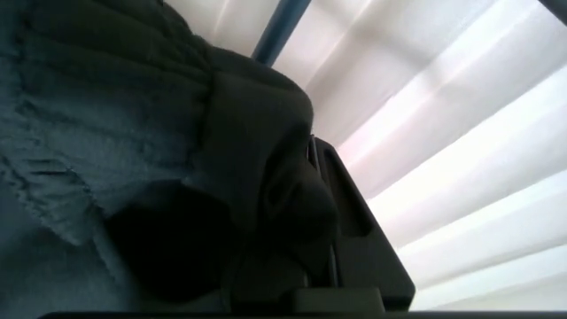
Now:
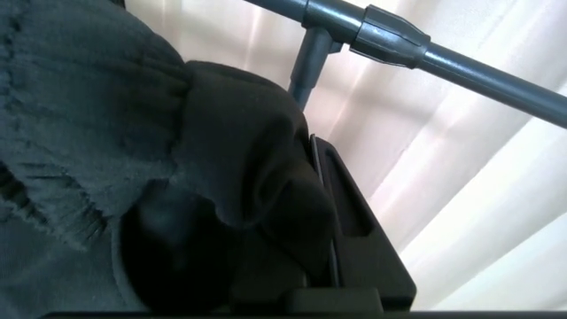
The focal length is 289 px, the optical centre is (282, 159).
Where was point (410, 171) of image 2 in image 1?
[391, 123]
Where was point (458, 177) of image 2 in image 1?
[436, 137]
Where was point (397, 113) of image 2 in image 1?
[396, 54]
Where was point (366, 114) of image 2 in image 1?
[362, 49]
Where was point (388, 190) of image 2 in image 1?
[363, 140]
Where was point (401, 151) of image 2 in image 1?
[388, 99]
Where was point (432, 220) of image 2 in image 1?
[398, 177]
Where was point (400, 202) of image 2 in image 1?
[372, 155]
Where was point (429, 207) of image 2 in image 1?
[398, 164]
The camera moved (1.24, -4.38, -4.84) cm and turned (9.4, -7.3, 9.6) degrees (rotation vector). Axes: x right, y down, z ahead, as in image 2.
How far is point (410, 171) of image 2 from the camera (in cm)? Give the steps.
In image 1: (391, 123)
Lens distortion: small
Without the rotation = (391, 123) rotated by (-9.4, 7.3, -9.6) degrees = (430, 148)
Parallax in y = 148 - 171 = -23 px
Pixels from centre = 148 - 159 = -11 px
Depth = (focal length × move down - pixels from centre × move ahead) / parallax = (289 × (-4.38) - (-11) × (-4.84)) / (-23) = (-1265.82 - 53.24) / (-23) = -1319.06 / (-23) = 57.4 cm
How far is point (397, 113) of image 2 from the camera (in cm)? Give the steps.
In image 1: (396, 54)
Lens distortion: small
Without the rotation = (396, 54) rotated by (-9.4, 7.3, -9.6) degrees = (418, 80)
Parallax in y = 80 - 113 = -33 px
Pixels from centre = 80 - 159 = -79 px
Depth = (focal length × move down - pixels from centre × move ahead) / parallax = (289 × (-4.38) - (-79) × (-4.84)) / (-33) = (-1265.82 - 382.36) / (-33) = -1648.18 / (-33) = 49.9 cm
